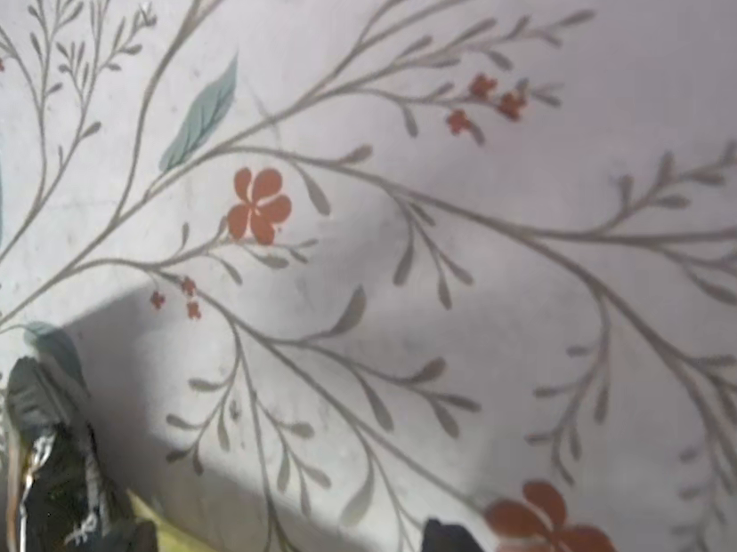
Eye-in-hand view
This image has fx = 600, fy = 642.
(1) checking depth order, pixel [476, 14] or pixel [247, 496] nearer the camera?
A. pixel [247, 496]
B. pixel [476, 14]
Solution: B
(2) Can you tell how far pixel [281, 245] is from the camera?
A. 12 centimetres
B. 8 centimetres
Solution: A
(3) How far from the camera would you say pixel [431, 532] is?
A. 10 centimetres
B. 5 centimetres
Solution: A
